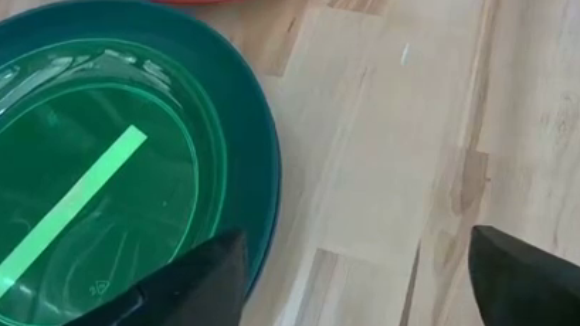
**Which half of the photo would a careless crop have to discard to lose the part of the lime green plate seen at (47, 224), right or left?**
left

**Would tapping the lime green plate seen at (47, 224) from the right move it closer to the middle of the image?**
no

